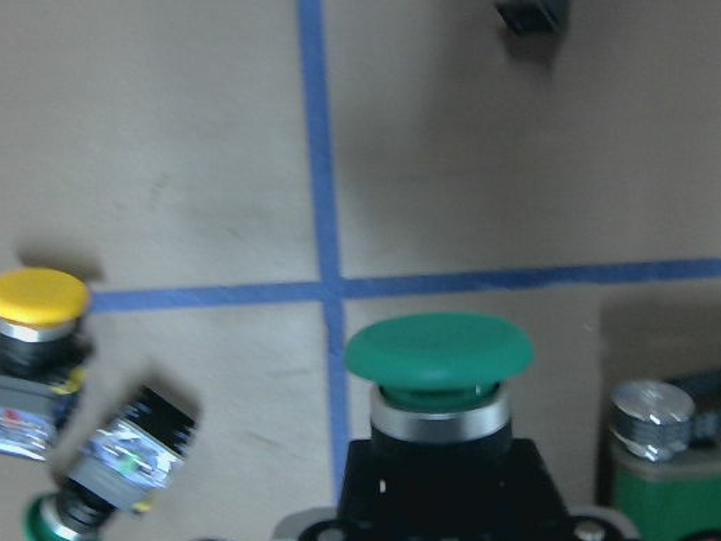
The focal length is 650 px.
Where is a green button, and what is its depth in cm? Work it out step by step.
Pixel: (443, 359)
Endpoints: (347, 360), (531, 360)
Span in pixels = 531 - 347 = 184 px
Real span ≈ 4.2 cm
Depth = focal length × real span / span in pixels = 650 × 4.2 / 184 = 14.8 cm
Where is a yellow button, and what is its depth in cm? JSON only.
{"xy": [34, 296], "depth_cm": 25.9}
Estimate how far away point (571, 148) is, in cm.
27.4
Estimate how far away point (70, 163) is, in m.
0.269
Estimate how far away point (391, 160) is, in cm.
27.3
